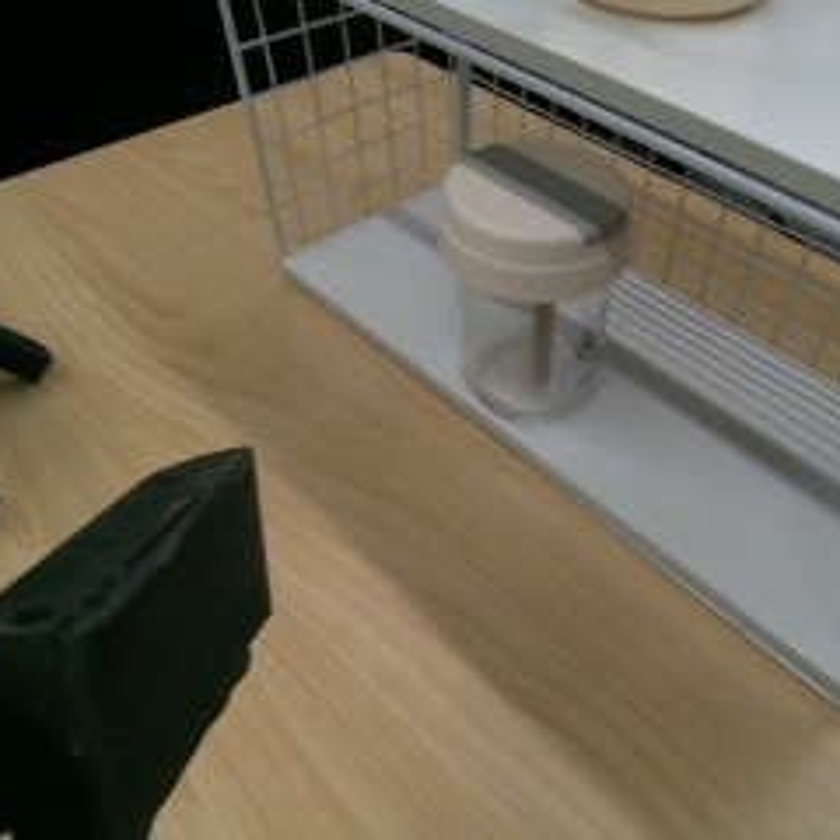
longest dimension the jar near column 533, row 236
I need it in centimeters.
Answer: Roughly 12.3 cm.
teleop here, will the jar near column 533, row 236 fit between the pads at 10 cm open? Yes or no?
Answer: Yes.
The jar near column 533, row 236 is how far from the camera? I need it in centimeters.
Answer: Roughly 29.2 cm.
